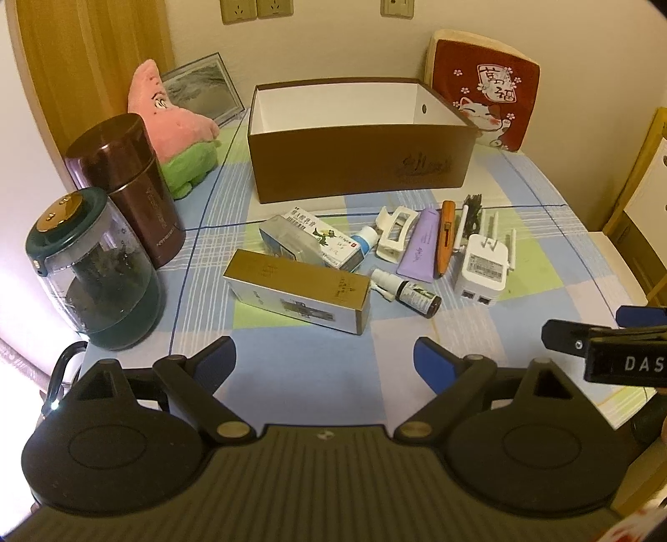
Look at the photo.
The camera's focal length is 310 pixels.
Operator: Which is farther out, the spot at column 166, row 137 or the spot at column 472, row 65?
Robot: The spot at column 472, row 65.
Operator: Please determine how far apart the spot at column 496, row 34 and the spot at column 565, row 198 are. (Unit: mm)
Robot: 833 mm.
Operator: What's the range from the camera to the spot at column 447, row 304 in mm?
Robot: 336 mm.
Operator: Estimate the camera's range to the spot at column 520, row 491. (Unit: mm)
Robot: 36 mm.
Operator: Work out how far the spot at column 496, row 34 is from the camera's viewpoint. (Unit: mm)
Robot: 577 mm.
